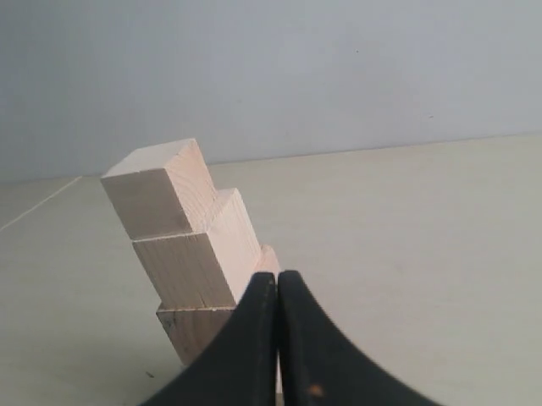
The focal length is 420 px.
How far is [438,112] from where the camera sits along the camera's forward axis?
0.629 meters

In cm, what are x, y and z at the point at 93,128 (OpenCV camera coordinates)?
(-37.6, -12.3, 89.8)

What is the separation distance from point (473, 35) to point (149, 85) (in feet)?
1.780

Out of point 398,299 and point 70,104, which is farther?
point 70,104

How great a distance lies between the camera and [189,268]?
22.4 centimetres

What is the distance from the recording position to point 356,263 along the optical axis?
0.449m

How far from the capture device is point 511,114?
1.962 ft

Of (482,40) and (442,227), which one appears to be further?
(482,40)

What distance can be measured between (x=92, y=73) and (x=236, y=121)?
1.000ft

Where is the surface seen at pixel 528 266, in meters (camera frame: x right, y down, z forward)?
(0.232, 0.072, 0.379)

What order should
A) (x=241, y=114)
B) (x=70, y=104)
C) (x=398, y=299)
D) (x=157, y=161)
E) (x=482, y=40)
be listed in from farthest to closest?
(x=70, y=104)
(x=241, y=114)
(x=482, y=40)
(x=398, y=299)
(x=157, y=161)

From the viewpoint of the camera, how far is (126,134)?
874 mm

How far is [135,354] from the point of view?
42.6cm

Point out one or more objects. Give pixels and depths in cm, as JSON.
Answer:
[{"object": "tower", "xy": [182, 229], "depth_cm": 21.4}]

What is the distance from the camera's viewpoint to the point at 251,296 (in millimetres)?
100

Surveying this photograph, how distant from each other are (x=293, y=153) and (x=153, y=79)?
0.957 feet

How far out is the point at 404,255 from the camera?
1.441ft

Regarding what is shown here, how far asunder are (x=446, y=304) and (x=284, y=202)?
29.2 centimetres
